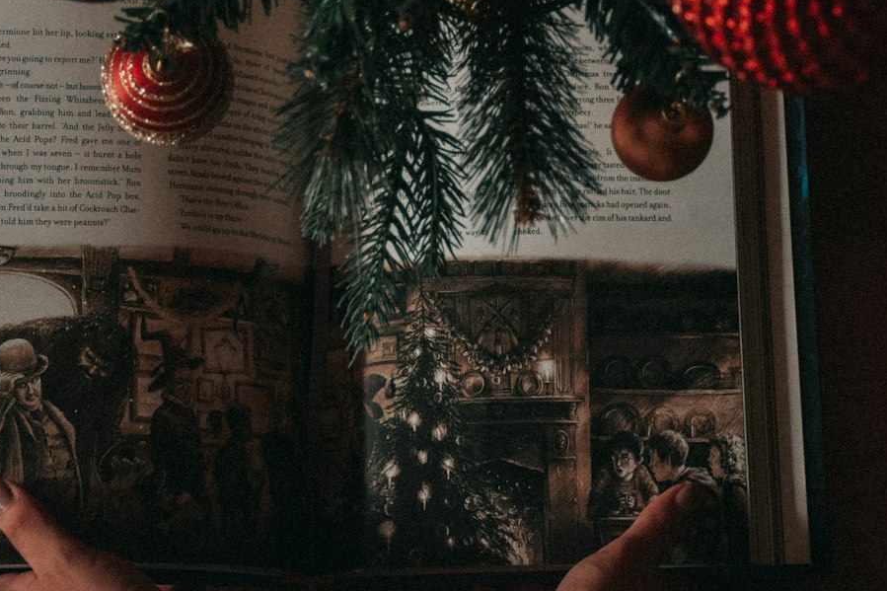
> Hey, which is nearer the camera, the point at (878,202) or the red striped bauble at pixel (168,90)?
the red striped bauble at pixel (168,90)
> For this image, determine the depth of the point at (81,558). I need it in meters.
around 0.843 m
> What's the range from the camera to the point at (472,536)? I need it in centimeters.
around 89.7 cm
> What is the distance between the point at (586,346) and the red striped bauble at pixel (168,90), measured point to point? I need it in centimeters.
around 35.5 cm
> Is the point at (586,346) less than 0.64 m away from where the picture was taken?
no
